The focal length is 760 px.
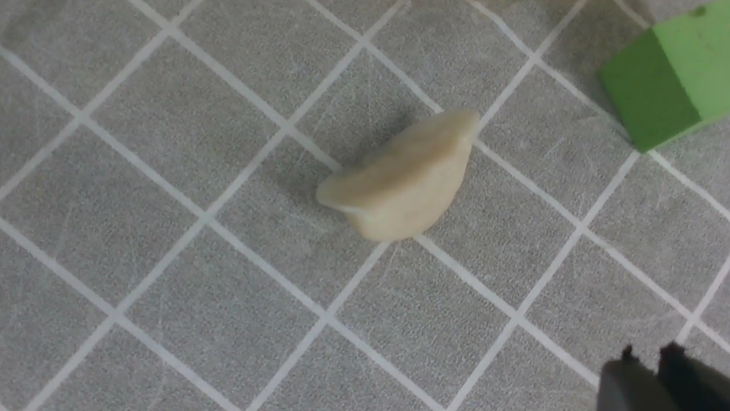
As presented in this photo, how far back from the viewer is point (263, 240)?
24.2cm

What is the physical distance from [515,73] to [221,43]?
0.340ft

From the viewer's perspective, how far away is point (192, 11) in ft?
0.841

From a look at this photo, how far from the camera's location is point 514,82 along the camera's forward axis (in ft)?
0.900

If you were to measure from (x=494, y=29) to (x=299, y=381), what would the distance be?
0.465ft

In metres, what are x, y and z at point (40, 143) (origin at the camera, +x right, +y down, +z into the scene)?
(-0.101, -0.019, 0.235)

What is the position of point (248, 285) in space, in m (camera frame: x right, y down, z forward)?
(-0.036, 0.025, 0.237)

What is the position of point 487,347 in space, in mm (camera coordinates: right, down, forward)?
(40, 46, 248)

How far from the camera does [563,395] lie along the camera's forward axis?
24.9 cm

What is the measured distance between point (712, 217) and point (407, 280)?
0.377ft

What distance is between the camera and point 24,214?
0.229m

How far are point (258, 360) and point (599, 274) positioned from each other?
0.390 ft

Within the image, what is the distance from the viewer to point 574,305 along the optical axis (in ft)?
0.846

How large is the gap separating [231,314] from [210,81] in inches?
3.05

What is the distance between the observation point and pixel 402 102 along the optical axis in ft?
0.864

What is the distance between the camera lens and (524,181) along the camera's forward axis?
0.265m

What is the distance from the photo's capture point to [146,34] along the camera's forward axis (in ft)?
0.824
